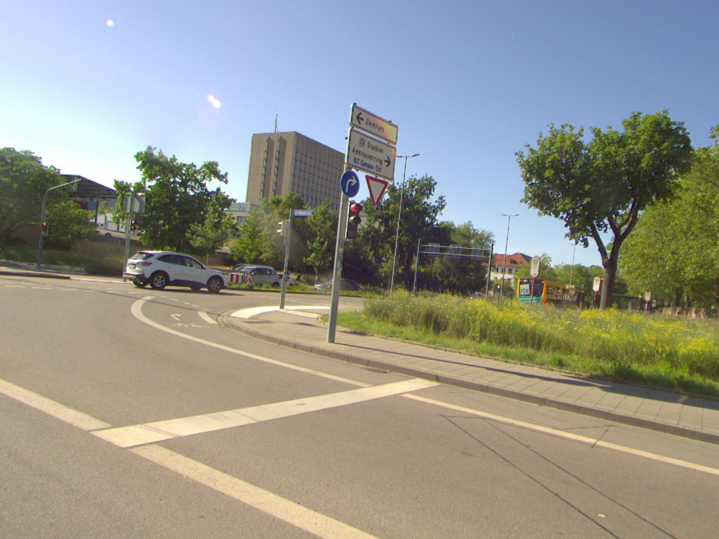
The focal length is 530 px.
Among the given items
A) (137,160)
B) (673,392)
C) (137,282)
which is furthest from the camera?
(137,160)

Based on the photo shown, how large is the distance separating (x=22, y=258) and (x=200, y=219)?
14.7 m

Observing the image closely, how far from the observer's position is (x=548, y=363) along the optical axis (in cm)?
1150

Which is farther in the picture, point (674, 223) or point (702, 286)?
point (702, 286)

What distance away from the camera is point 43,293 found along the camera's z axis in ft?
53.6

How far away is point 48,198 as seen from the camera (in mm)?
40119

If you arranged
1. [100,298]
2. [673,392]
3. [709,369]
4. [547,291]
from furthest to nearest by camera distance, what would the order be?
[547,291], [100,298], [709,369], [673,392]

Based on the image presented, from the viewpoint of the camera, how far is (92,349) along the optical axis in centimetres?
869

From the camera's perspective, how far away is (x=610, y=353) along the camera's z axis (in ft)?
40.0

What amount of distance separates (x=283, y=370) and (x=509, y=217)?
68.5m

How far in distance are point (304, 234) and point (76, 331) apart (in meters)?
58.8

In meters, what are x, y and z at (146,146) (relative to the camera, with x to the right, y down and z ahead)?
(-20.22, -11.27, 52.51)

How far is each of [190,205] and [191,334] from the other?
42508 millimetres

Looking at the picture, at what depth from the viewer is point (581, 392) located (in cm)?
914

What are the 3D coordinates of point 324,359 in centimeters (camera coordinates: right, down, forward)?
(-70, 175, 1070)

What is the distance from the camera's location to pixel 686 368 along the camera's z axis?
426 inches

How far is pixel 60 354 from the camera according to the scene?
8.03 m

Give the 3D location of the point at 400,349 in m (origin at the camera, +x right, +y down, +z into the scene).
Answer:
(0.96, 1.80, 12.28)

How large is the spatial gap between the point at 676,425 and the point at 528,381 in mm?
2762

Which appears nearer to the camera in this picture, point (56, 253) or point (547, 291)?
point (547, 291)

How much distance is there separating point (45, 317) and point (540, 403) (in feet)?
33.8

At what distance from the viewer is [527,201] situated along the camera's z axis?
86.7ft

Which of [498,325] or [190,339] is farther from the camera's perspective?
[498,325]
